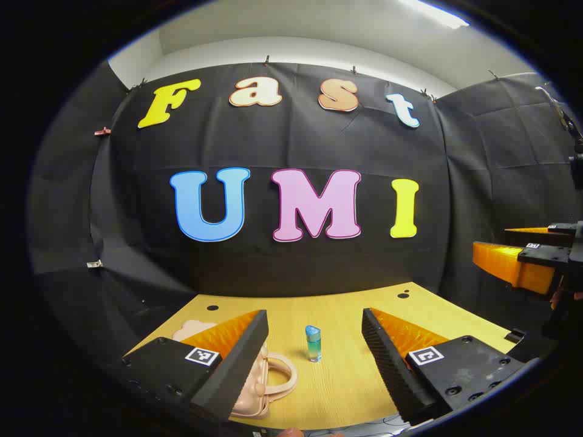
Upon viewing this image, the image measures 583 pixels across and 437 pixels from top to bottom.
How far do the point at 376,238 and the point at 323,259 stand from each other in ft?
0.83

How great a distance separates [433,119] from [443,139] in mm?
158

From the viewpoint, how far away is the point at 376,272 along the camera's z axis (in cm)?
81.3

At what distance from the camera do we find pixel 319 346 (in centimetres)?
37.5

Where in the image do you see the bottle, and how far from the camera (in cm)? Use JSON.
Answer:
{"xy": [313, 343], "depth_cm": 36.7}

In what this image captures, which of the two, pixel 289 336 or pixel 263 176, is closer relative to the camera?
pixel 289 336

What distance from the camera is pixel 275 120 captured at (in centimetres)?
75.8

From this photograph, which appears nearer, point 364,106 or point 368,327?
point 368,327

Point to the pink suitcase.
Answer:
(258,379)

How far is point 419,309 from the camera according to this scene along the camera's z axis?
558 millimetres

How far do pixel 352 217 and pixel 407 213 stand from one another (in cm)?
28.3

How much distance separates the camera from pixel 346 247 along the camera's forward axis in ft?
2.62

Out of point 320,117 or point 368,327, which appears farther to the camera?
point 320,117

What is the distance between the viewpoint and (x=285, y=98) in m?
0.76

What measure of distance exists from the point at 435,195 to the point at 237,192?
0.93 m

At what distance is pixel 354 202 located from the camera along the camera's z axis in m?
0.78

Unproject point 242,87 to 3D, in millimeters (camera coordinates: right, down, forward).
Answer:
(-278, -735, 743)

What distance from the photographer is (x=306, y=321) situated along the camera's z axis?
631 mm

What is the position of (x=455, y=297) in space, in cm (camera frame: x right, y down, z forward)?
(86.6, 49.1, 70.1)
